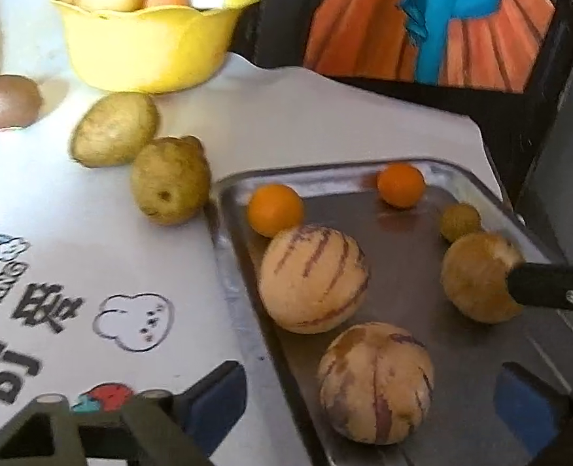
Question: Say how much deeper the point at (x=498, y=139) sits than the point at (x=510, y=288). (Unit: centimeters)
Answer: Approx. 95.4 centimeters.

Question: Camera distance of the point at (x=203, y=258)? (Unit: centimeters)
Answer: Approx. 28.1 centimeters.

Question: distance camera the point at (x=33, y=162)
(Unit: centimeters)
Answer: Approx. 34.3 centimeters.

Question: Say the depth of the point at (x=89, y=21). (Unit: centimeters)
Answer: Approx. 38.0 centimeters.

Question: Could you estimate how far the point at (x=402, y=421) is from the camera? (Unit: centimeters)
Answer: Approx. 17.0 centimeters.

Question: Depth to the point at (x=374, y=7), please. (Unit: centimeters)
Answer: Approx. 81.5 centimeters.

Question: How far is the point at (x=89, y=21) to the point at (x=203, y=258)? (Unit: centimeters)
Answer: Approx. 26.1 centimeters.

